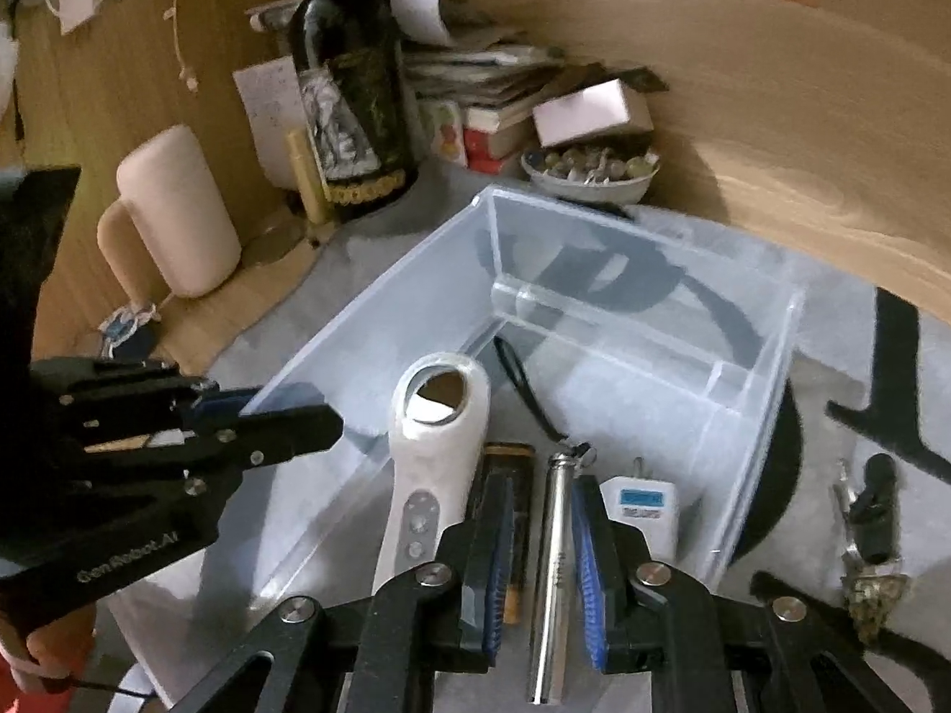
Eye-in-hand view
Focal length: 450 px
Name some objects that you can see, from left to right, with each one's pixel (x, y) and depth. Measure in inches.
- white handheld device: [439, 411], 7.0 in
- black wrist strap: [507, 355], 9.5 in
- small white box: [609, 108], 10.4 in
- white bowl: [632, 191], 11.7 in
- white power adapter: [651, 506], 5.7 in

